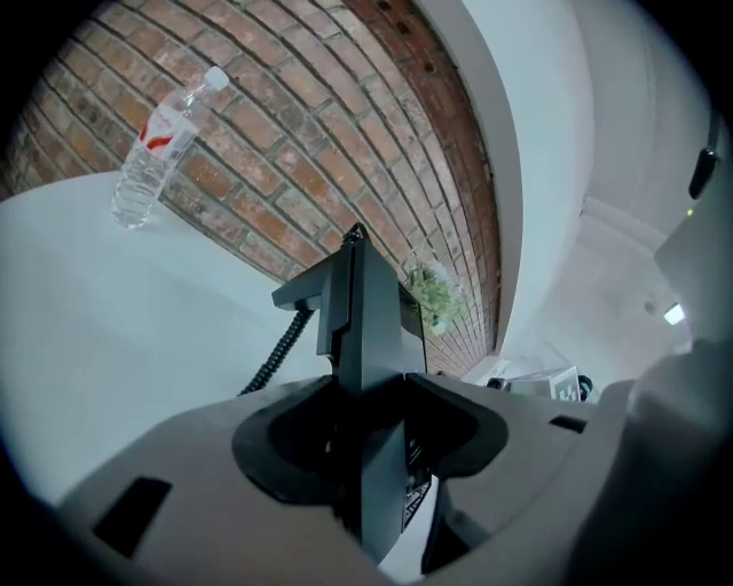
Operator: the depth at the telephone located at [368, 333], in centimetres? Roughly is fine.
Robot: ~10 centimeters.
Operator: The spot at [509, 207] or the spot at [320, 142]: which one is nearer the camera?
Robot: The spot at [320, 142].
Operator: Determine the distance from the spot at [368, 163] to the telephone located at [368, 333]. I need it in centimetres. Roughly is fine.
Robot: ~38 centimeters.
